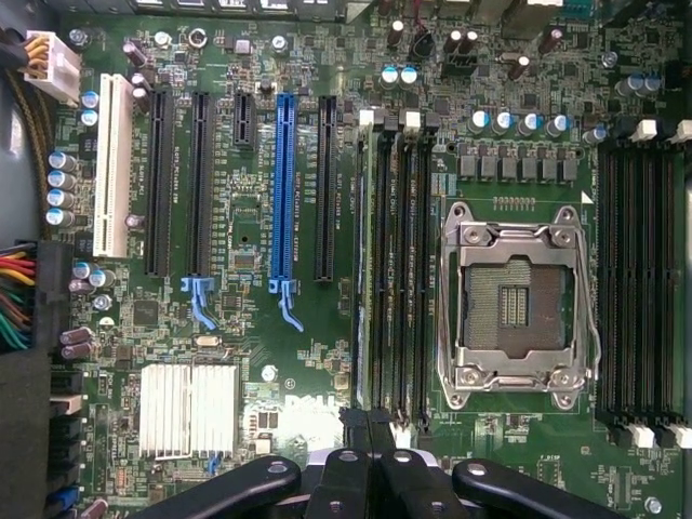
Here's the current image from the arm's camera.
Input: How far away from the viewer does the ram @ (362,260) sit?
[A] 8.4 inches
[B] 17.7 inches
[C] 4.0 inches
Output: A
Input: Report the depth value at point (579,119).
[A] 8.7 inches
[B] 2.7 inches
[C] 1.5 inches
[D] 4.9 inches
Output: A
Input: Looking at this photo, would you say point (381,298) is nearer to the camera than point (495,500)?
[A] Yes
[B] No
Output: B
